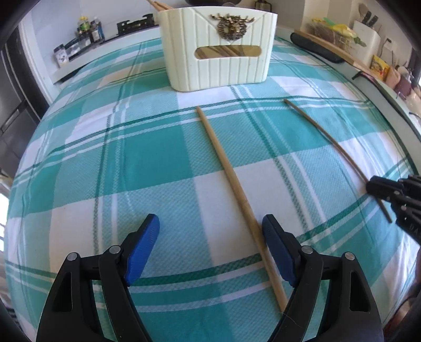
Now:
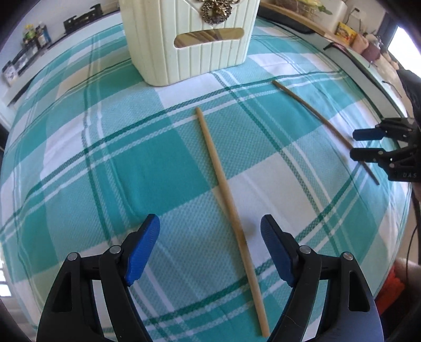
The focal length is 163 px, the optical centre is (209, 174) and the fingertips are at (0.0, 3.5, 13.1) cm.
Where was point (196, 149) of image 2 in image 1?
[193, 142]
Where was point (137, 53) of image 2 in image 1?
[167, 61]
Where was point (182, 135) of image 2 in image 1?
[185, 130]
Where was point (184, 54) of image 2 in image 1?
[203, 66]
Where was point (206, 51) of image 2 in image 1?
[225, 65]
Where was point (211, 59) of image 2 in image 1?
[230, 73]
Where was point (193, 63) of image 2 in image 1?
[212, 74]
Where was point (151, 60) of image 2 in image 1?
[175, 68]
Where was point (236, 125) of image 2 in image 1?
[236, 130]
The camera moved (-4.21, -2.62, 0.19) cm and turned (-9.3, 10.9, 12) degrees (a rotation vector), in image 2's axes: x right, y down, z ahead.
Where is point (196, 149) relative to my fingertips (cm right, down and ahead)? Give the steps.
Match in image 1: (193, 142)
Lens distortion: small
Without the rotation = (193, 142) rotated by (9.3, -10.9, -12) degrees = (149, 119)
Parallax in x = 149 - 196 = -47 px
Pixels from centre = 149 - 209 = -60 px
Depth = (focal length * move right - pixels from centre * move ahead) / parallax = (163 * (-4.21) - (-60) * 0.19) / (-47) = (-686.23 - (-11.4)) / (-47) = -674.83 / (-47) = 14.4 cm
Right of the camera = (x - centre x) * depth / focal length = (196 - 209) * 14.4 / 163 = -1.1 cm
Down from the camera = (y - centre y) * depth / focal length = (149 - 174) * 14.4 / 163 = -2.2 cm
Offset = (right, down, depth) - fingertips = (-1.1, -2.2, 14.4) - (0.0, 3.5, 13.1) = (-1.1, -5.7, 1.3) cm
Would the fingertips close on that exact spot? no
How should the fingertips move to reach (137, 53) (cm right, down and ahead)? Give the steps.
Match in image 1: (167, 61)
Lens distortion: large, but it has little effect on this depth
Without the rotation = (167, 61) rotated by (9.3, -10.9, -12) degrees = (90, 21)
Parallax in x = 90 - 137 = -47 px
Pixels from centre = 90 - 209 = -119 px
Depth = (focal length * move right - pixels from centre * move ahead) / parallax = (163 * (-4.21) - (-119) * 0.19) / (-47) = (-686.23 - (-22.61)) / (-47) = -663.62 / (-47) = 14.1 cm
Right of the camera: about -8.6 cm
Down from the camera: about -14.5 cm
Offset = (right, down, depth) - fingertips = (-8.6, -14.5, 14.1) - (0.0, 3.5, 13.1) = (-8.6, -18.0, 1.0) cm
Would the fingertips close on that exact spot? no
